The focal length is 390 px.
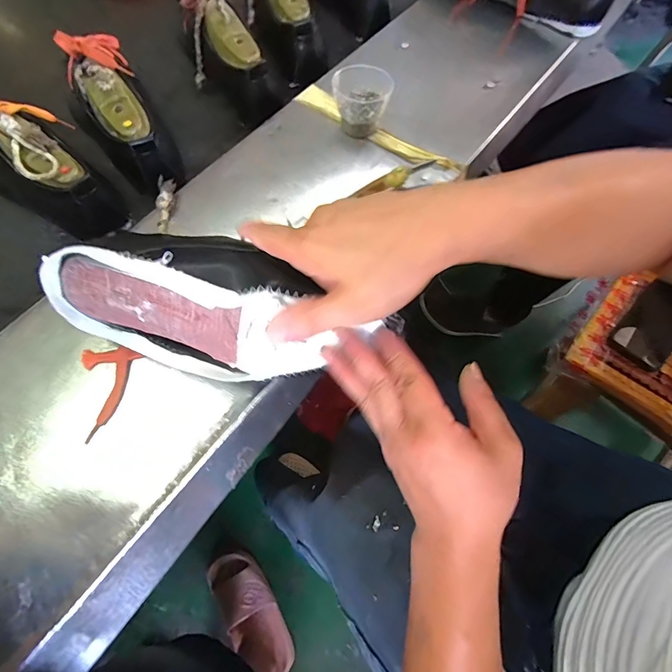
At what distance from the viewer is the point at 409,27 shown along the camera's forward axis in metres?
0.525

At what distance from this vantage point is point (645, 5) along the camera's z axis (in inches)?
56.77

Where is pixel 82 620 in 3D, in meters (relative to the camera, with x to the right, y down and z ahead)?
(-0.178, 0.199, 0.274)

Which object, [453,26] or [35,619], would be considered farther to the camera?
[453,26]

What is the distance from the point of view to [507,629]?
37.2cm

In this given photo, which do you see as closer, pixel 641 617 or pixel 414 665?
pixel 414 665

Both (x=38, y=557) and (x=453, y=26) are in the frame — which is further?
(x=453, y=26)

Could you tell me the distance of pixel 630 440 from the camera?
2.841 feet

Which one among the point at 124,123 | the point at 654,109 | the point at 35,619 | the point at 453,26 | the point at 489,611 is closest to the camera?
the point at 489,611

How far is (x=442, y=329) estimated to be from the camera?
39.30 inches

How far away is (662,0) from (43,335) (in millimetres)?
2178

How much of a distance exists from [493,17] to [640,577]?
67.6cm

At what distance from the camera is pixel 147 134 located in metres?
0.412

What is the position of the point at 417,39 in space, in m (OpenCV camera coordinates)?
(0.108, -0.392, 0.519)

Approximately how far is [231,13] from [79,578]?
1.921ft

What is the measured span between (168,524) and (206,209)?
0.301 meters

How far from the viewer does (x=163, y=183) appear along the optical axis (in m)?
0.402

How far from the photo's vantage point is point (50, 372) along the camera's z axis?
33.2 cm

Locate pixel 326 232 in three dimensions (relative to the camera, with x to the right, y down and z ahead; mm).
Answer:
(-6, -65, 246)

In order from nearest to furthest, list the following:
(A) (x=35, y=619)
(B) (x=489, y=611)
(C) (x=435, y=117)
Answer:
(B) (x=489, y=611) < (A) (x=35, y=619) < (C) (x=435, y=117)

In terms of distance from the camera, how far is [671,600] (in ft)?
0.902

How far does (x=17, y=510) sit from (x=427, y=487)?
0.980 feet

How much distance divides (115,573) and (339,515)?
0.232 m
